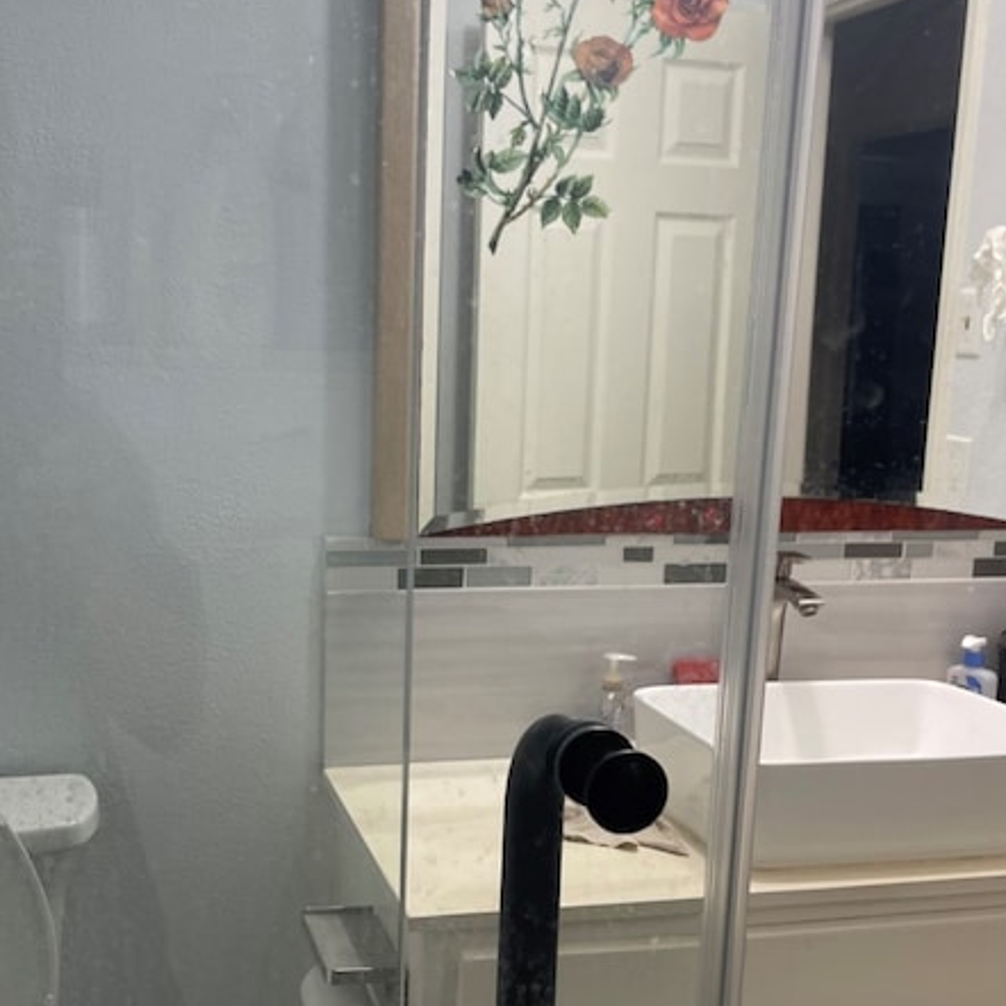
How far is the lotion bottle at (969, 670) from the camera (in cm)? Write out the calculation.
Endpoints: (974, 635), (974, 694)
True span ≈ 8.1 cm
Span in the image = 694 − 635 = 59 px
Focal length ≈ 1450 px
Depth = focal length × true span / span in the image = 1450 × 8.1 / 59 = 199.1 cm
